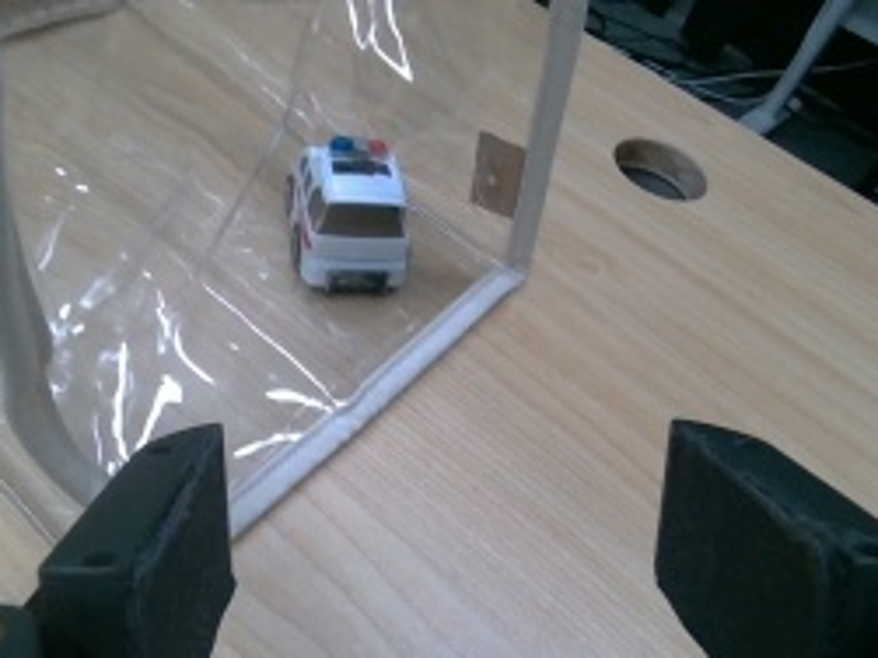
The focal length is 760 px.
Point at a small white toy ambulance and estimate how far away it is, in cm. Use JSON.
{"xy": [344, 183], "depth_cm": 25.8}
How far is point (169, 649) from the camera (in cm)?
7.5
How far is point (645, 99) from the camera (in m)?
0.414
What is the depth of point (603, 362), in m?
0.289
